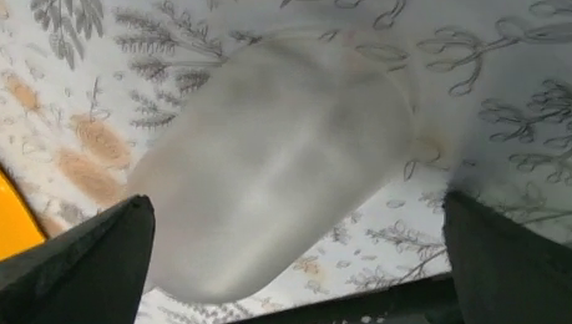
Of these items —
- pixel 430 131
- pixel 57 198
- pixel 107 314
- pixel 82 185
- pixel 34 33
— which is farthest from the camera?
pixel 57 198

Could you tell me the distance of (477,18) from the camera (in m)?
0.10

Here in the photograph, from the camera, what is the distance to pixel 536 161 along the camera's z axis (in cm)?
12.5

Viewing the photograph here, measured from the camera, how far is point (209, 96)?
163mm

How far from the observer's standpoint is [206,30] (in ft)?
0.47

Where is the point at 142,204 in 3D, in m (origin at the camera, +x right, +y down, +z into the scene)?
(-0.036, 0.011, 0.136)

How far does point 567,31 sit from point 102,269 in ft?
0.33

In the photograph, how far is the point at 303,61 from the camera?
0.14 metres

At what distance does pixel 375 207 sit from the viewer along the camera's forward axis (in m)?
0.17

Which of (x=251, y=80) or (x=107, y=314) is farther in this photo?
(x=251, y=80)

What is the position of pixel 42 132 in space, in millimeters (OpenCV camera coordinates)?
(-108, -13, 242)

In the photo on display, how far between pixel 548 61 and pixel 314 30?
0.05 m

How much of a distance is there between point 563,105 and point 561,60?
0.01 meters

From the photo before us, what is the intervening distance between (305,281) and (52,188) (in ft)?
0.49

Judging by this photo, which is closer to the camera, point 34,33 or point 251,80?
point 251,80

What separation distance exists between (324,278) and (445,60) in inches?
5.04

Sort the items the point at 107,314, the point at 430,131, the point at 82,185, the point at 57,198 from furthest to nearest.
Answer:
the point at 57,198
the point at 82,185
the point at 430,131
the point at 107,314

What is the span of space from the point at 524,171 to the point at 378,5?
0.179 feet

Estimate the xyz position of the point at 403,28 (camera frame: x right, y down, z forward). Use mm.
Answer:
(25, -29, 114)

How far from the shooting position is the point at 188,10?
0.14 metres

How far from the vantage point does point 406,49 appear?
11.8 centimetres

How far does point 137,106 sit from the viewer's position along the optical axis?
188mm

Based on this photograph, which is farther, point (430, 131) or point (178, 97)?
point (178, 97)
